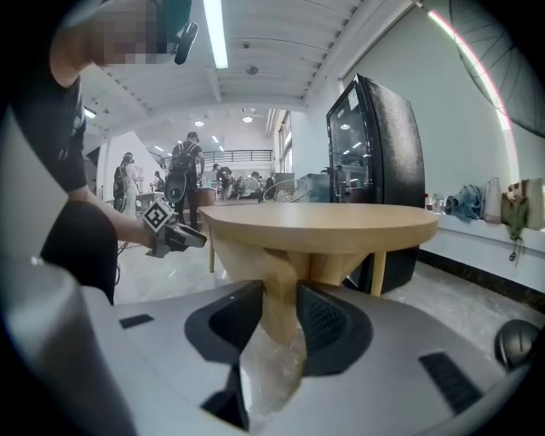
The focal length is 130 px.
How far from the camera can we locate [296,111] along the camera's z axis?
266.3 centimetres

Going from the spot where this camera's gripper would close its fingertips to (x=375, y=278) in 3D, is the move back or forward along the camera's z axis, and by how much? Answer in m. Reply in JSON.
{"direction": "forward", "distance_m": 0.226}

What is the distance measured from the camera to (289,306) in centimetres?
9.5

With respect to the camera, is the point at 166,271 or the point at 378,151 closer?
the point at 378,151

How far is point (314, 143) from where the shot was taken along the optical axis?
2434mm

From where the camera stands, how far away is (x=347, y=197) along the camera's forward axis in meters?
0.61

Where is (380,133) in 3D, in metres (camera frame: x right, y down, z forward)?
(0.410, -0.330, 0.373)

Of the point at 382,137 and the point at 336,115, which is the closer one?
the point at 382,137

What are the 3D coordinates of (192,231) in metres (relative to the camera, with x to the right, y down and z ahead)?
(-0.288, 0.051, 0.381)

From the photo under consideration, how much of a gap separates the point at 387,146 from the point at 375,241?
0.58 metres

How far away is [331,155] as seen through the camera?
71.9cm

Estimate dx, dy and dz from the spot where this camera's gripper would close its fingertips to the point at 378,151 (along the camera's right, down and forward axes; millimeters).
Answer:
(395, -303, 277)

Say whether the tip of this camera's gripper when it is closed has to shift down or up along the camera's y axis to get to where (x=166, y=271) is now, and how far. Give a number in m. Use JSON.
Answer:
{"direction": "down", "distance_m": 0.374}

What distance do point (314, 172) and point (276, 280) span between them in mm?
2783

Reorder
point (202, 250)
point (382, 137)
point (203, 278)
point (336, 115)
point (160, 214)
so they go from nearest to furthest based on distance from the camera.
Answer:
1. point (160, 214)
2. point (382, 137)
3. point (336, 115)
4. point (203, 278)
5. point (202, 250)

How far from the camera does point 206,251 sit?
1.18 m

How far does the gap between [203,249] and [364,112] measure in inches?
65.51

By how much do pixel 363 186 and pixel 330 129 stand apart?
472mm

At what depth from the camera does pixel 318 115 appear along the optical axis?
210.9 cm

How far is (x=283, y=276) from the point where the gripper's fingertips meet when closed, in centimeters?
1.7

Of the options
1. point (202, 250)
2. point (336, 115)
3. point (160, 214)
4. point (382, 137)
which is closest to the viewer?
point (160, 214)

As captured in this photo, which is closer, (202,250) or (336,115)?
(336,115)

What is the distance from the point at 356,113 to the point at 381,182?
0.34 meters

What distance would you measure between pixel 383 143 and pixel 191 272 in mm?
1330

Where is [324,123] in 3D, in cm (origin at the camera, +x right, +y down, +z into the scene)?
(85.9, -167.5, 194.7)

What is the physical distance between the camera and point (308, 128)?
260.7 cm

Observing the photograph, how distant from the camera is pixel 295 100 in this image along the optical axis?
243.8cm
